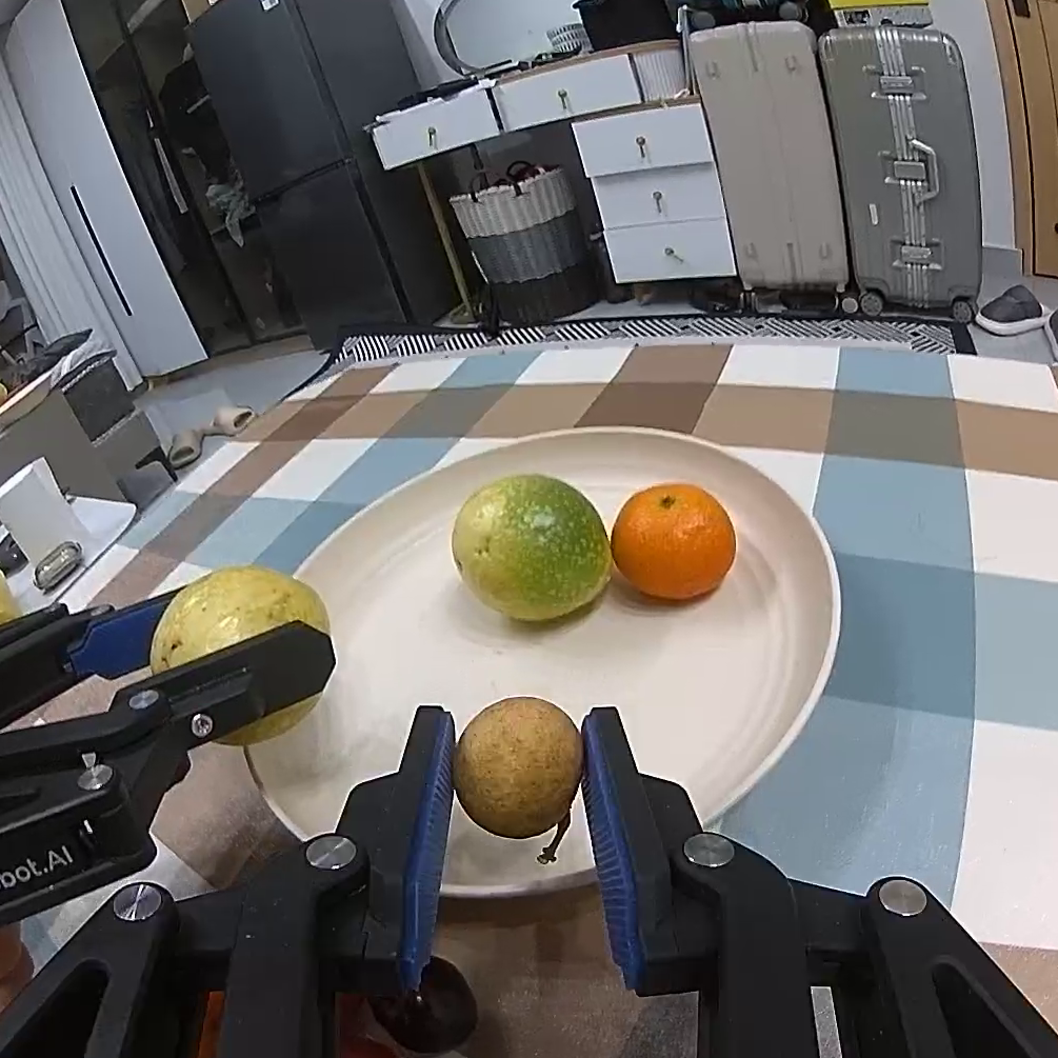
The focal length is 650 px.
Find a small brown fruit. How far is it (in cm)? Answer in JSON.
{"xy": [519, 769], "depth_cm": 10.8}
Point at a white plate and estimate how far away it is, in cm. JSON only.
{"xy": [780, 519], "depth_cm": 20.2}
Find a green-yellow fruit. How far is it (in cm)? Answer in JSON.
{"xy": [530, 547], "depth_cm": 19.5}
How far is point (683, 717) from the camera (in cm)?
17.9
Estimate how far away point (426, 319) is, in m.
2.09
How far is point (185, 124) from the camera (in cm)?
185.9
